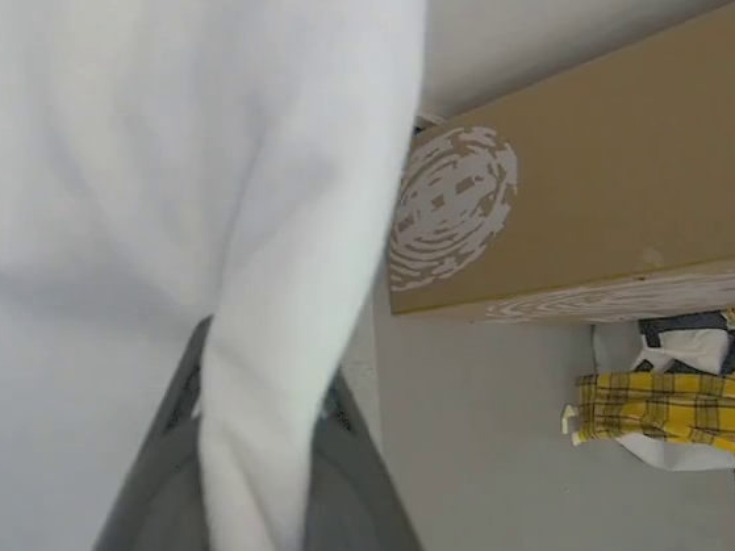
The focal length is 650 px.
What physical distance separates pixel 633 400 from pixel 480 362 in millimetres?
281

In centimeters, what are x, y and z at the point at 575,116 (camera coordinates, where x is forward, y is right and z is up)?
(73.2, 22.0, 17.2)

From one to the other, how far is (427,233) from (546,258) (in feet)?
0.530

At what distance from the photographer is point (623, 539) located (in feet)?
4.098

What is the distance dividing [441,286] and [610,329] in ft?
1.721

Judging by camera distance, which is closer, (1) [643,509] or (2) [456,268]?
(2) [456,268]

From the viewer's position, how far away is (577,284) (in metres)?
0.719

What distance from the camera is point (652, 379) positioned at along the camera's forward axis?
1.120m

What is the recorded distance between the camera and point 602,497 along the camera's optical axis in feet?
4.000

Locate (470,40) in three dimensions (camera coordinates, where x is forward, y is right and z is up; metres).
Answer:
(0.738, 0.112, 0.263)

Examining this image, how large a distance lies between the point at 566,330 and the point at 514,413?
0.220m

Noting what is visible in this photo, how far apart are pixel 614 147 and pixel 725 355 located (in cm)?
55.4

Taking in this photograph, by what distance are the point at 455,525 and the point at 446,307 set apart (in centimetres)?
32.5

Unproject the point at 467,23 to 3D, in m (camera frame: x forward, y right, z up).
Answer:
(0.707, 0.105, 0.271)

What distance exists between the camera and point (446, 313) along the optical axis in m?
0.894

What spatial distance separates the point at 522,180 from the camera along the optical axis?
2.523ft

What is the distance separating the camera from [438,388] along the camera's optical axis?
952mm

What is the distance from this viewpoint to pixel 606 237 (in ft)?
2.297

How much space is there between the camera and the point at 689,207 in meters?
0.647
